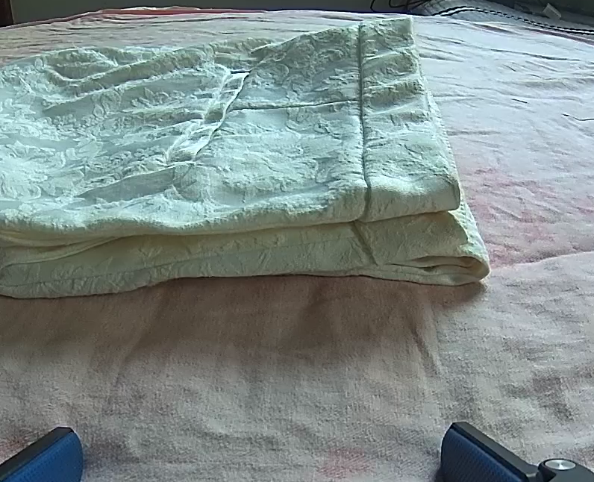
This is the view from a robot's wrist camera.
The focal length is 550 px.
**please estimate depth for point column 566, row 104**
approx. 43.1 cm

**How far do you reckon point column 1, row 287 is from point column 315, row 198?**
approx. 12.0 cm

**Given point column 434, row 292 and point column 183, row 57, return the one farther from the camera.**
point column 183, row 57

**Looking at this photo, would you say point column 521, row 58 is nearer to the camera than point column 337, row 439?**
no

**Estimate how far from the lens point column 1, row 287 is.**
approx. 18.5 cm

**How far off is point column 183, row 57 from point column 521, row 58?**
approx. 40.9 cm

